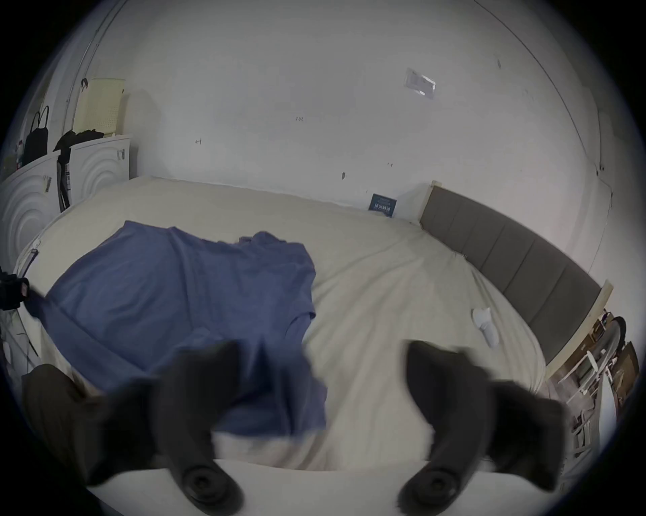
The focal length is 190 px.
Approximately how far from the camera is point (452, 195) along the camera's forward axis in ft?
2.907

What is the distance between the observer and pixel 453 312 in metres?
0.426

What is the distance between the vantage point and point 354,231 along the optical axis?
0.733m

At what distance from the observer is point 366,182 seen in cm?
114.5

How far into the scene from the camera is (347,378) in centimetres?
24.4

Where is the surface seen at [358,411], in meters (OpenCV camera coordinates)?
(0.048, 0.207, 0.202)

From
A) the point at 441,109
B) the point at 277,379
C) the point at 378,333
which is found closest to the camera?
the point at 277,379

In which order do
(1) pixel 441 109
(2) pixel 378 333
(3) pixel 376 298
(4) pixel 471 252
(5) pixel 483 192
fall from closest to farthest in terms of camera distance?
(2) pixel 378 333 → (3) pixel 376 298 → (4) pixel 471 252 → (1) pixel 441 109 → (5) pixel 483 192

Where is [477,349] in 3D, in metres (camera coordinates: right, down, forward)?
(0.372, 0.221, 0.325)

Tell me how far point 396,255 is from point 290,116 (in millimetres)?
978

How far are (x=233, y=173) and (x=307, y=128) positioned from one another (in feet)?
1.754

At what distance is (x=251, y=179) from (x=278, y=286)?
0.979 meters

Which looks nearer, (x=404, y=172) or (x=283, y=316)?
(x=283, y=316)

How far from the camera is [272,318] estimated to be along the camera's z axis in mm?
296

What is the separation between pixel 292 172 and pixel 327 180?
225 millimetres

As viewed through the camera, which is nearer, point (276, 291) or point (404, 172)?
point (276, 291)

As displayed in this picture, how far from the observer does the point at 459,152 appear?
1.023m

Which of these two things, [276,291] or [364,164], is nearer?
[276,291]

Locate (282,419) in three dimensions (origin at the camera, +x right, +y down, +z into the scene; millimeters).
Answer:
(-41, 163, 146)

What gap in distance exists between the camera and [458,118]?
887 mm

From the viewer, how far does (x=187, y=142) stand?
2.959 ft

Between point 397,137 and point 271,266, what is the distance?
1.140 metres

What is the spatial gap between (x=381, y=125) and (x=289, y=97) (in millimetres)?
582
